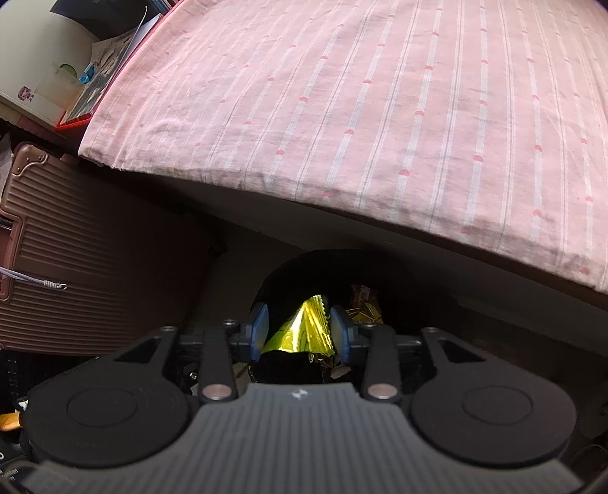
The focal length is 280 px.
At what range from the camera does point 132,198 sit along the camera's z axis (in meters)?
0.616

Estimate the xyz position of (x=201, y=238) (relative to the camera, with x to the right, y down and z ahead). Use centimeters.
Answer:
(-32.6, -1.5, 88.3)

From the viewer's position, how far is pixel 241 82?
0.233 metres

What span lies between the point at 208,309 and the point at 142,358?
3.099 ft

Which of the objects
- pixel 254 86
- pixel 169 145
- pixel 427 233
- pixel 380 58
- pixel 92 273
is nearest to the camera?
pixel 427 233

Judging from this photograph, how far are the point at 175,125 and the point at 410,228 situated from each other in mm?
245

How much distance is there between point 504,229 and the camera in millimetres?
130

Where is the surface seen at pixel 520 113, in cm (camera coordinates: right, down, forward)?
(15.1, -9.0, 13.6)

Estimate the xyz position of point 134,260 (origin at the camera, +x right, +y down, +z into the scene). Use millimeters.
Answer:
(-450, 46, 668)

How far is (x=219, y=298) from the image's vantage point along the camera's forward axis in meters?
0.944

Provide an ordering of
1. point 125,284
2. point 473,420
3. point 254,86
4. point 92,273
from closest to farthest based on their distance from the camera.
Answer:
point 473,420 → point 254,86 → point 92,273 → point 125,284

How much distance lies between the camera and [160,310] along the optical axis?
31.37 inches

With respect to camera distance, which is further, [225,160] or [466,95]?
[225,160]

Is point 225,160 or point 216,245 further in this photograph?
point 216,245

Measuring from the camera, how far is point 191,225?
0.828 metres

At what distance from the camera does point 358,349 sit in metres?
0.092

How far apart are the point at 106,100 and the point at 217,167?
23.3cm

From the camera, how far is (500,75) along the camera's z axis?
146 mm

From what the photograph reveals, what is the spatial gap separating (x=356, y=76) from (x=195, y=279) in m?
0.858

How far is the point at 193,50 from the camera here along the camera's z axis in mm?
294

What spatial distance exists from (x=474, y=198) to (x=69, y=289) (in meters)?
0.753

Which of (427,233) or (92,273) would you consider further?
(92,273)

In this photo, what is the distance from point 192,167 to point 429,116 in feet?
0.630
